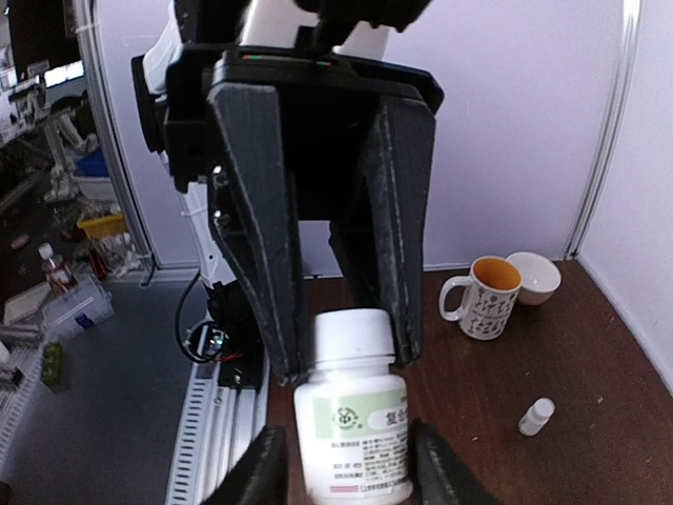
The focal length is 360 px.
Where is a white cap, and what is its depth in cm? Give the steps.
Pixel: (351, 334)
Endpoints: (314, 337), (392, 335)
Size in pixels = sqrt((392 - 314)^2 + (337 - 335)^2) = 78 px
True size: about 1.9 cm
Depth = focal length * true size / size in pixels = 360 * 1.9 / 78 = 8.8 cm
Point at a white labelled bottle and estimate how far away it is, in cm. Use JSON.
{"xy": [351, 415], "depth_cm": 7.3}
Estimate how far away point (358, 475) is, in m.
0.07
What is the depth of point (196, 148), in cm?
11.6
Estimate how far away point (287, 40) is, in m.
0.10
